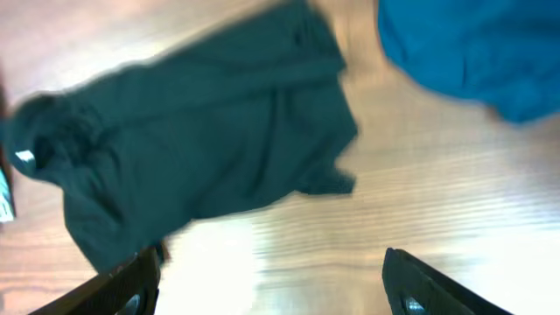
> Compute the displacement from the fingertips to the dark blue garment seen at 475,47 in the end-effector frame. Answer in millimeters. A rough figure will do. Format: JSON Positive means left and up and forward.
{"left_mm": -231, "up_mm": 51, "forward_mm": 283}
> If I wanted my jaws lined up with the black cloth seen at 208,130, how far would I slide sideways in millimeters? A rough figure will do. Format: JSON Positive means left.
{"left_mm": 109}
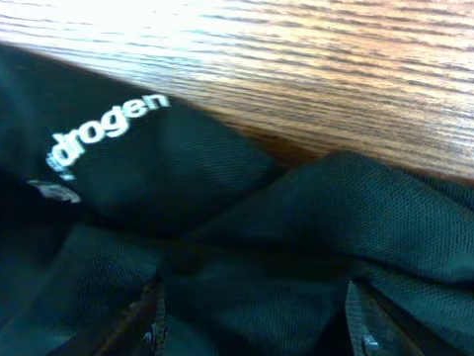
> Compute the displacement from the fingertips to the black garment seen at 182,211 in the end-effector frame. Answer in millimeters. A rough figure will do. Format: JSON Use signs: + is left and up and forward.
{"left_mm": 28, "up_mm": 14, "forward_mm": 25}
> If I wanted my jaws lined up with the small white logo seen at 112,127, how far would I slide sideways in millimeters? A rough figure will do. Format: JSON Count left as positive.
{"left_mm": 53}
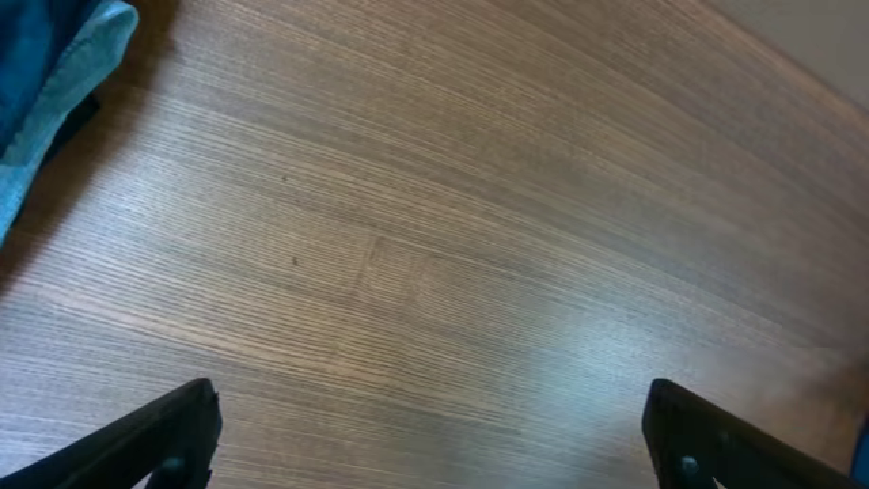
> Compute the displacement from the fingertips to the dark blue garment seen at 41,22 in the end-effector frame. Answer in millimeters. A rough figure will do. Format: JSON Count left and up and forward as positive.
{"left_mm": 169, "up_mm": 76, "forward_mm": 140}
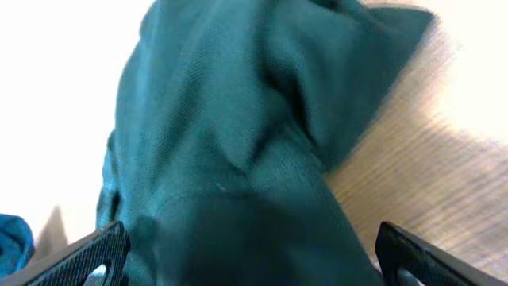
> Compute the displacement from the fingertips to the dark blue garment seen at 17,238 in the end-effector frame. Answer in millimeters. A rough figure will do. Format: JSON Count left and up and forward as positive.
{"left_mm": 281, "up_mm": -163, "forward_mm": 151}
